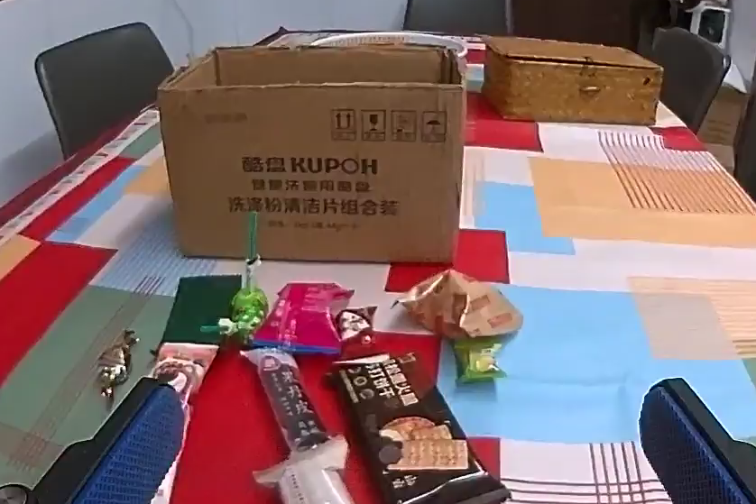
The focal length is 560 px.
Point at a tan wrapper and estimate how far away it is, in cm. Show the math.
Pixel: (451, 305)
Opposite edges: (411, 288), (516, 330)
Size in pixels = √((516 − 411)² + (330 − 288)²) = 113 px
Actual size ≈ 7.6 cm
Distance = focal length × actual size / size in pixels = 560 × 7.6 / 113 = 37.7 cm
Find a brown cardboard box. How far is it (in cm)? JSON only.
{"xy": [341, 142], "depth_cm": 39.6}
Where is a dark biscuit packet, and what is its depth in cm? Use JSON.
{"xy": [427, 471], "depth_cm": 25.8}
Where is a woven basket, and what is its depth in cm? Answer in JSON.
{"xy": [531, 77], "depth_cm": 75.2}
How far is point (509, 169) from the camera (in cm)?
63.0
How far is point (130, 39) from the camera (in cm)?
108.6
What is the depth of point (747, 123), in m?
1.92
